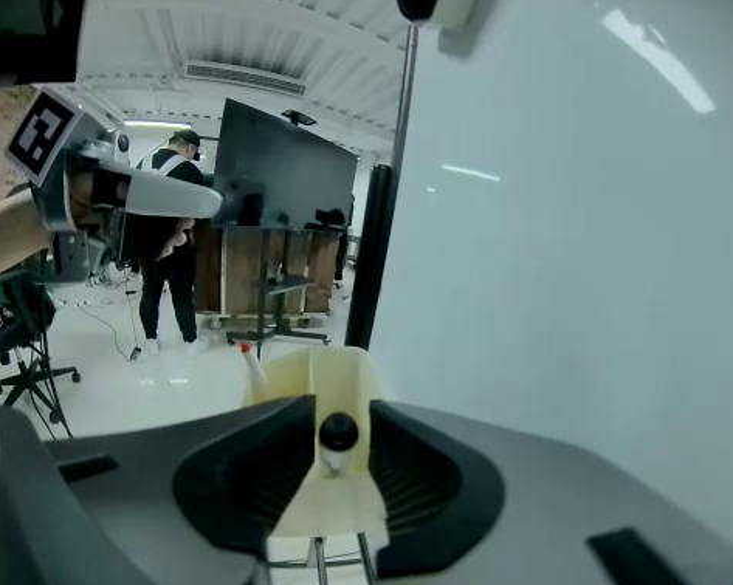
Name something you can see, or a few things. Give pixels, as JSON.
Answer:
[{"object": "black-capped marker", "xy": [338, 432]}]

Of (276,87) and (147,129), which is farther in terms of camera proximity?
(147,129)

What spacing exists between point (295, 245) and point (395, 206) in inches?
73.15

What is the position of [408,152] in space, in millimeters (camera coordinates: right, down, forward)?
(31, -99, 151)

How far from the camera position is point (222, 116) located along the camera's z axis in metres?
0.91

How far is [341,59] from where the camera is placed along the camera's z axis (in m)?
1.92

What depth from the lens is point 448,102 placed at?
0.367 feet

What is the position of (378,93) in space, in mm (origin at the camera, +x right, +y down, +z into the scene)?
(222, -2701, 2599)

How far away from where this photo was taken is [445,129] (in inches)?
4.64

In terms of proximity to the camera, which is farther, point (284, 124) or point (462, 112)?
point (284, 124)

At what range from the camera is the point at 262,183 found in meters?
1.27

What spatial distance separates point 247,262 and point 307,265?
0.55 metres

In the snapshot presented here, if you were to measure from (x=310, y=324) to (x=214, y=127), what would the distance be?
12.558 ft

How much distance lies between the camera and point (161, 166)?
39.26 inches

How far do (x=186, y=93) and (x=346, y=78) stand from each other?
2.13 m

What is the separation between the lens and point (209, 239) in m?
1.70

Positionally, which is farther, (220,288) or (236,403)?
(220,288)

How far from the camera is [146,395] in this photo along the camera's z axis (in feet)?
3.44
